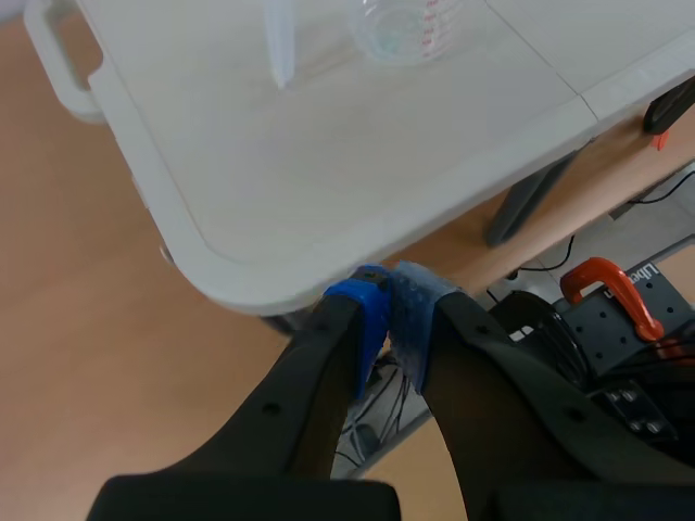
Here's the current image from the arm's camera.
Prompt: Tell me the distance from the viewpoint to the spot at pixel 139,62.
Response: 11.4 inches

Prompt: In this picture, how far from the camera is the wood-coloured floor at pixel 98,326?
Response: 18.3 inches

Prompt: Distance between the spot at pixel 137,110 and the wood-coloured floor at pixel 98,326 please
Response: 11.4 inches

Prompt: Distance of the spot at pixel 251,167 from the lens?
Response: 10.4 inches

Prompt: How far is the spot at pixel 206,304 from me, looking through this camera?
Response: 18.4 inches

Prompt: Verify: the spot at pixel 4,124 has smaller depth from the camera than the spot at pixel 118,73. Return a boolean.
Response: false

